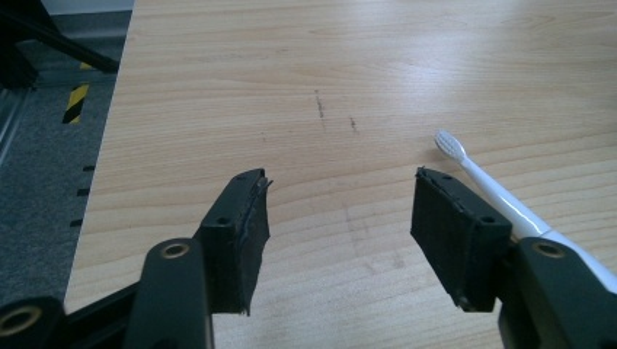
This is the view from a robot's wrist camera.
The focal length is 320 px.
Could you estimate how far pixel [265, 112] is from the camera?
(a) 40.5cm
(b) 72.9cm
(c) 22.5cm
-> (c) 22.5cm
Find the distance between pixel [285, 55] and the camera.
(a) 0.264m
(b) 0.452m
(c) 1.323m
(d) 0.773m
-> (a) 0.264m
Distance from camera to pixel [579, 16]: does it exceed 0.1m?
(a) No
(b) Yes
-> (b) Yes
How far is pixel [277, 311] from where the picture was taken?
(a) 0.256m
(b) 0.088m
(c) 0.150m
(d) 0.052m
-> (c) 0.150m
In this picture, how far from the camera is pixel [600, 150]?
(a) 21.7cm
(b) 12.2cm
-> (a) 21.7cm
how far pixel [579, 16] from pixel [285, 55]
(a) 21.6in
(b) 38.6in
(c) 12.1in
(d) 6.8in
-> (c) 12.1in
